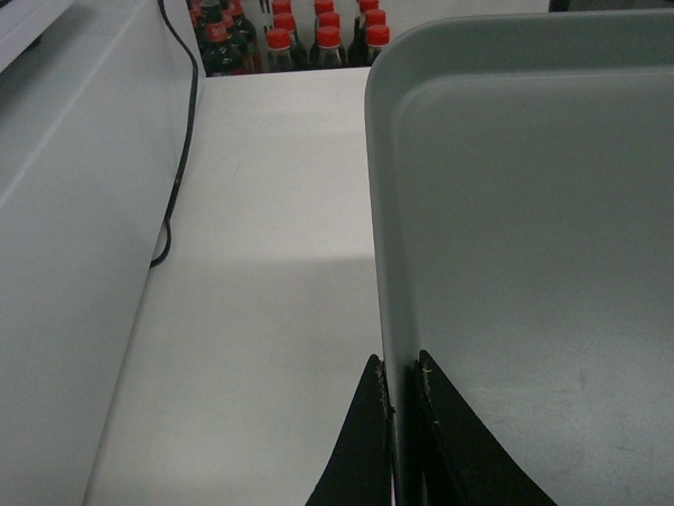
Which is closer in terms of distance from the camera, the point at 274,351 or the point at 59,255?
the point at 59,255

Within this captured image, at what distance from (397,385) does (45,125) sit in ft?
0.627

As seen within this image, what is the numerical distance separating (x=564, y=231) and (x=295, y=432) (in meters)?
0.156

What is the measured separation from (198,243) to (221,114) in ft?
0.596

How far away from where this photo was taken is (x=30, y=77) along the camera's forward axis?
9.08 inches

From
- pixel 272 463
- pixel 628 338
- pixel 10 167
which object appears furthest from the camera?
pixel 272 463

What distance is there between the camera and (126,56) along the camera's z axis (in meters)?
0.268

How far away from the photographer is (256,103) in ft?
1.505

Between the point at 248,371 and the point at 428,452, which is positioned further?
the point at 248,371

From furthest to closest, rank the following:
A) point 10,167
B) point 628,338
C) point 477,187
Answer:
point 10,167 → point 477,187 → point 628,338

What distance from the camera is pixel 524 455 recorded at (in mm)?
92

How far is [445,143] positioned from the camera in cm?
13.7

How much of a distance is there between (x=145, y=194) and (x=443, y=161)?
21.4 cm

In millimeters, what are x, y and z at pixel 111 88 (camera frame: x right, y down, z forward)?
(-120, -87, 245)

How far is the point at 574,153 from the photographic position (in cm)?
13.3

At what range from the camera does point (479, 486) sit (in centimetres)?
6.2

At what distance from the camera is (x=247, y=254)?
0.306 meters

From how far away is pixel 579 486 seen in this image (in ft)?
0.291

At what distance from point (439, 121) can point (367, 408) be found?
97mm

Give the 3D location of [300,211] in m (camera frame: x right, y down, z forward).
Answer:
(-0.027, -0.031, 0.335)

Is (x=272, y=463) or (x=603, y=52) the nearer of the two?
(x=603, y=52)

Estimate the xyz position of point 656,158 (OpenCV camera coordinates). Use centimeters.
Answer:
(9.6, -2.9, 13.2)

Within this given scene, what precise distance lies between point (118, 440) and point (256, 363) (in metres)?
0.074
